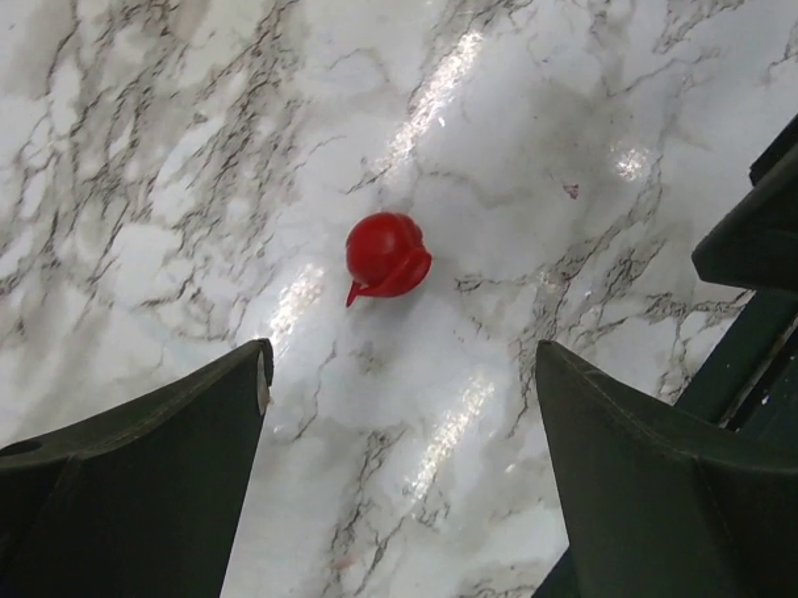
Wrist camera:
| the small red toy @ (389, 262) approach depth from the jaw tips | 5.8 centimeters |
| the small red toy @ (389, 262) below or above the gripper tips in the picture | above |
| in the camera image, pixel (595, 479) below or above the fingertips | below |
